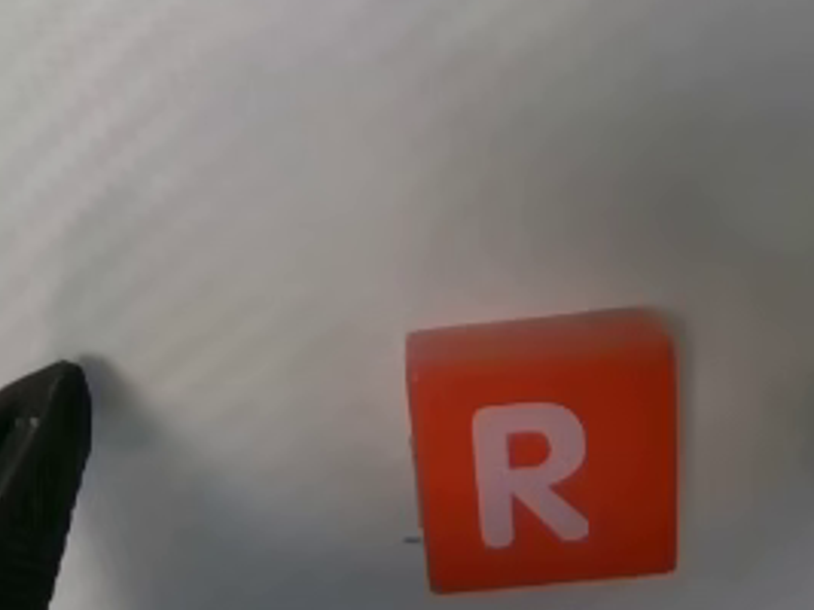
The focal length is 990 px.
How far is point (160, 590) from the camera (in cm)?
13.5
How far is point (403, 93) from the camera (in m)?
0.11
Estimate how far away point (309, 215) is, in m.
0.12
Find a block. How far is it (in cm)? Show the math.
Pixel: (538, 394)
Edge pixels: (536, 317), (560, 581)
Apparent size = sqrt((560 - 536)^2 + (581 - 317)^2) = 265 px
Actual size ≈ 3.1 cm
Depth = focal length * actual size / apparent size = 990 * 3.1 / 265 = 11.6 cm
